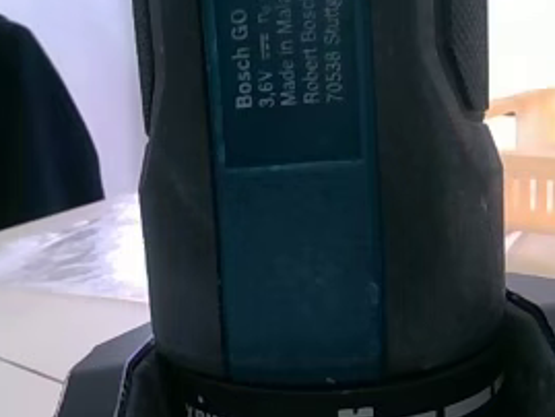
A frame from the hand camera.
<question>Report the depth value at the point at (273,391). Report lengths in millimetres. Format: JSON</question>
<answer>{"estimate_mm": 74}</answer>
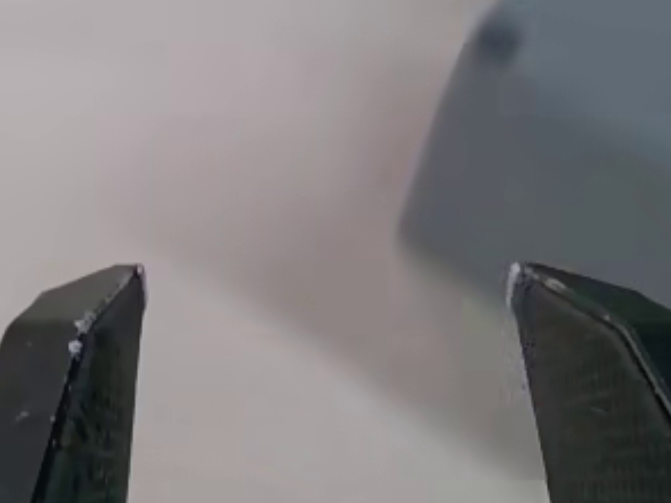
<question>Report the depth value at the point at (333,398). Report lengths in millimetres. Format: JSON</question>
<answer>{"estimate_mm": 172}</answer>
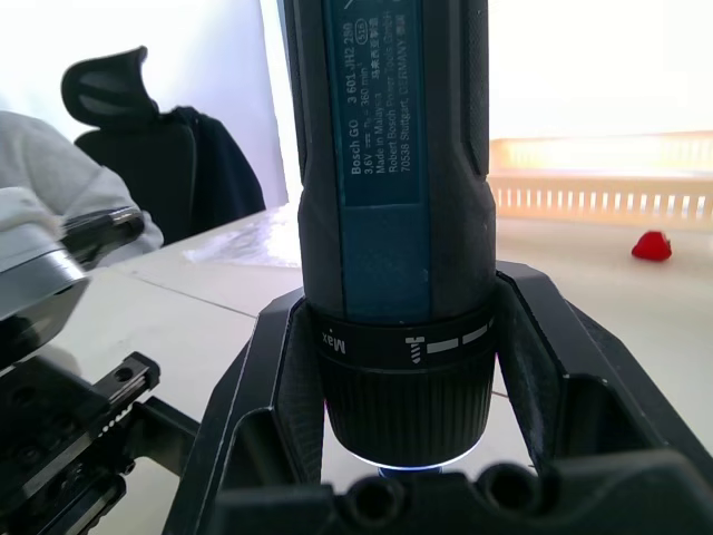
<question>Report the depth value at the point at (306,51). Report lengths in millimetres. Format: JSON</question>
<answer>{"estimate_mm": 67}</answer>
